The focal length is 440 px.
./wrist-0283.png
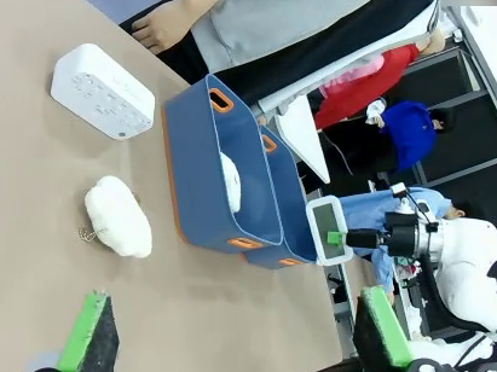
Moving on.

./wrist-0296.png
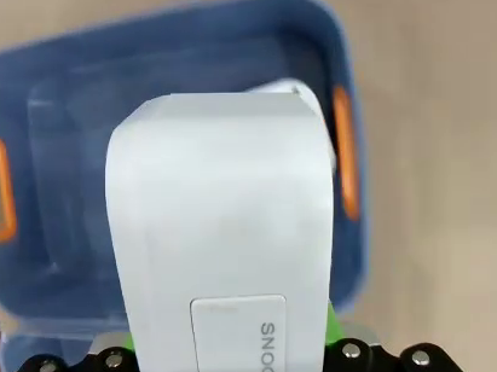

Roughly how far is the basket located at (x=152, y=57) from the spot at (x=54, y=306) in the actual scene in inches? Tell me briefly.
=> Estimated: 8.3in.
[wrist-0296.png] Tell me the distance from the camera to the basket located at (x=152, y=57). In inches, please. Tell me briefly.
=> Maybe 13.3in.
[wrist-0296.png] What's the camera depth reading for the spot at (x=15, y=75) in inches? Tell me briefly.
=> Around 12.3in.
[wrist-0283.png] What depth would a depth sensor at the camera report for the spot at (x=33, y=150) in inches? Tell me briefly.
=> 16.8in, roughly.
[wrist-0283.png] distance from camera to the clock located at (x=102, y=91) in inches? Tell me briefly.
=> I'd estimate 18.8in.
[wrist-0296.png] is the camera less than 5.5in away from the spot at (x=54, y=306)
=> No.
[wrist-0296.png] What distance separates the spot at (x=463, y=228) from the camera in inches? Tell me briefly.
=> I'd estimate 13.1in.
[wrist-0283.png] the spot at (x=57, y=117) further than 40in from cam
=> No.
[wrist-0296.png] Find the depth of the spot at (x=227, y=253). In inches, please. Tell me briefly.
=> Its depth is about 3.5in.
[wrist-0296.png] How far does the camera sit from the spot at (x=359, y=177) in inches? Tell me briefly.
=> The camera is 9.8in from the spot at (x=359, y=177).
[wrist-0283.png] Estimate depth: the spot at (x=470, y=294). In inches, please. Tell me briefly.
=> Somewhere near 27.5in.
